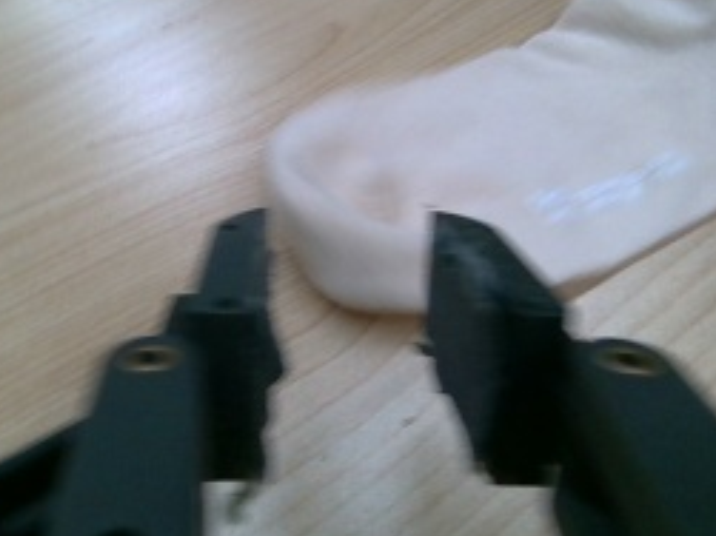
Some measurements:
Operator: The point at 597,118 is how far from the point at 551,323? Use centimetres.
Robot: 13.0cm
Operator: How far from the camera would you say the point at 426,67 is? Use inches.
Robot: 8.1in
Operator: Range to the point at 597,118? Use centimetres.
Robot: 18.7cm
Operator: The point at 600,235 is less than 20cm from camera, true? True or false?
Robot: true
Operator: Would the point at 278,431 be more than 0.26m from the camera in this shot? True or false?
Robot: false
